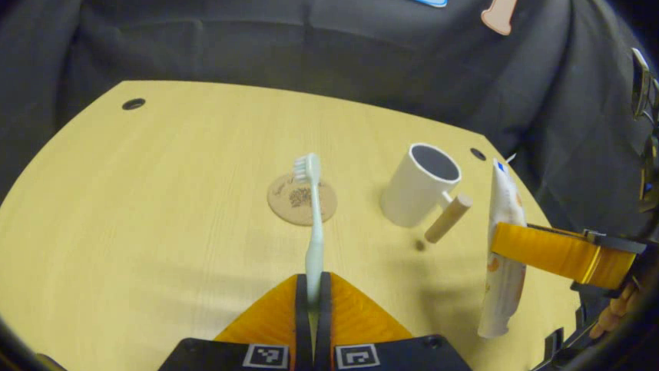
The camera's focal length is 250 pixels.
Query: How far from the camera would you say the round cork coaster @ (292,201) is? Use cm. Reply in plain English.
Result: Measured from the camera, the round cork coaster @ (292,201) is 33.3 cm away.
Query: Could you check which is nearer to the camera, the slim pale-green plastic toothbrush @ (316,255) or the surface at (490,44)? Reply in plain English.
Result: Of the slim pale-green plastic toothbrush @ (316,255) and the surface at (490,44), the lower depth value goes to the slim pale-green plastic toothbrush @ (316,255).
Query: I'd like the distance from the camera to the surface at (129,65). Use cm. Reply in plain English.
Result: From the viewpoint of this photo, the surface at (129,65) is 50.9 cm away.
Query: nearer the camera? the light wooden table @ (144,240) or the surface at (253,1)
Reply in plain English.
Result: Of the light wooden table @ (144,240) and the surface at (253,1), the camera is closer to the light wooden table @ (144,240).
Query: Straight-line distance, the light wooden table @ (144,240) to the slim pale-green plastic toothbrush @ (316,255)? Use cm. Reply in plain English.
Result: The slim pale-green plastic toothbrush @ (316,255) lies at a distance from the light wooden table @ (144,240) of about 22.2 cm.
